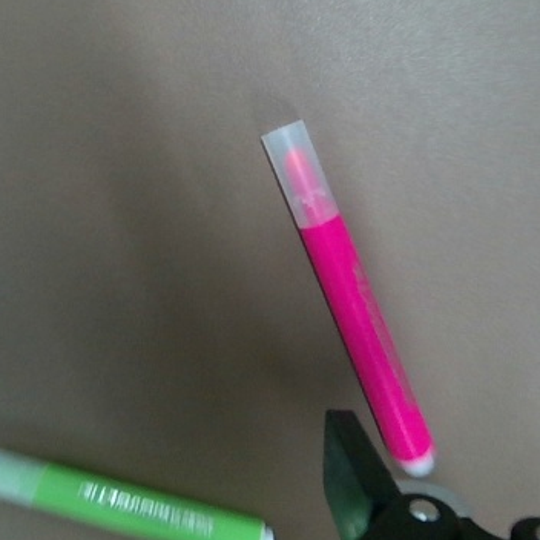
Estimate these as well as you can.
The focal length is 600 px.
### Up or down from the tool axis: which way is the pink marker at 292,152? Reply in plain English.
In the tool frame, the vertical direction toward the pink marker at 292,152 is up.

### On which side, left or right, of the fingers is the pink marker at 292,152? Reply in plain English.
Horizontally, the pink marker at 292,152 is offset from the gripper to the right.

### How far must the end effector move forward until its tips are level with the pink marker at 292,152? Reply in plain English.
The pink marker at 292,152 lies ahead of the gripper tips, along the gripper axis, by 1.9 in.

